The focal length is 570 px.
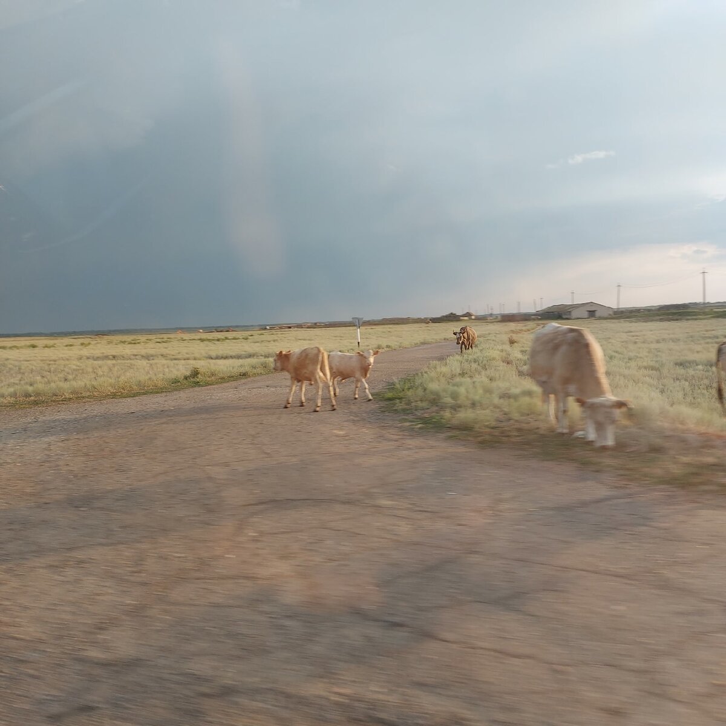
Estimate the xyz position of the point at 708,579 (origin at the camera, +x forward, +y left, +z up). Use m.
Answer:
(4.05, -2.47, -1.55)

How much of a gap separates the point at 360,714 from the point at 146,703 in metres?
1.13

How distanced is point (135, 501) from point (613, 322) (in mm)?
77856

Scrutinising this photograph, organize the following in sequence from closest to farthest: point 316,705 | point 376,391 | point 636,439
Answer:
point 316,705
point 636,439
point 376,391

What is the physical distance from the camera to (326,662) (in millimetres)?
3242

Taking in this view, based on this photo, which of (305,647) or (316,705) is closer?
(316,705)

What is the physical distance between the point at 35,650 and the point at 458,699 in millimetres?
2614

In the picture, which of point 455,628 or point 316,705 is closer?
point 316,705

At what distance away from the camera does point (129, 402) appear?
17.2 metres

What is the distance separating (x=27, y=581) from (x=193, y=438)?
5.95m

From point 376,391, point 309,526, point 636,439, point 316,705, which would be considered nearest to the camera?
point 316,705

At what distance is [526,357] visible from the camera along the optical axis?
27250mm

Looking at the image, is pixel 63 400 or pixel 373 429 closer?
pixel 373 429

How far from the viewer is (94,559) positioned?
4.96 metres

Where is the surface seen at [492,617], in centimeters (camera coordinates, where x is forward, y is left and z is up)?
(365, -83, -164)

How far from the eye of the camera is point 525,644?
333 centimetres

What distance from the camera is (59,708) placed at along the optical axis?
2.96 m

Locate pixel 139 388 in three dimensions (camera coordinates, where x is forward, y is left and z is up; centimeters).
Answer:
(2159, 853, -98)

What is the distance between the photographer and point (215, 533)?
5.48m

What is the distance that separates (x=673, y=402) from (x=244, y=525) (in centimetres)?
1052

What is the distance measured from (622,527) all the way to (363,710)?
3.34 metres

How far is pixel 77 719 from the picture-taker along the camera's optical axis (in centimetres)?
286

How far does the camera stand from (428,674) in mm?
3086
